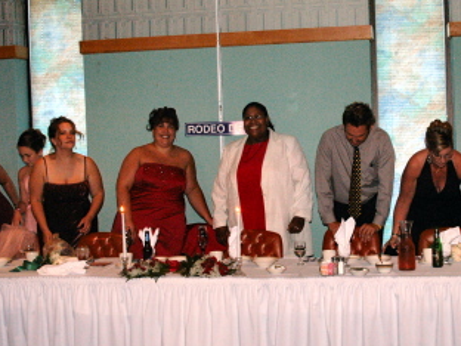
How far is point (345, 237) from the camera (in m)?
3.56
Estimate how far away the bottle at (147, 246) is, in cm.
372.7
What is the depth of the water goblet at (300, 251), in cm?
367.0
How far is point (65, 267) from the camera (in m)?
3.60
